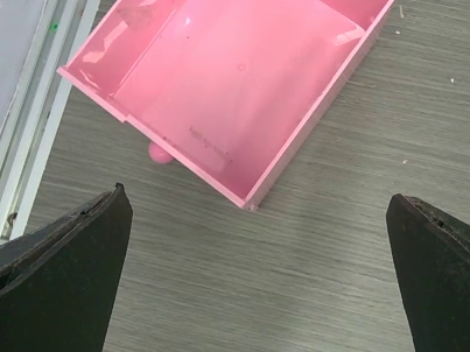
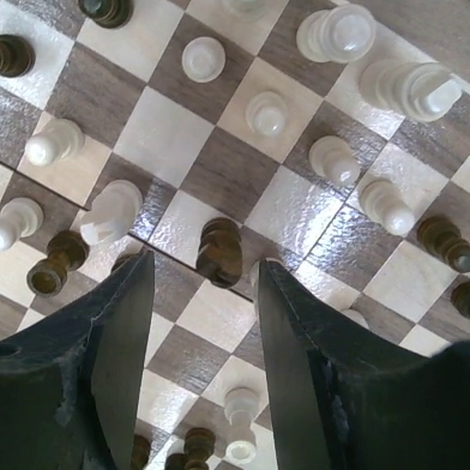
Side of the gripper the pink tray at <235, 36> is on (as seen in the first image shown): left
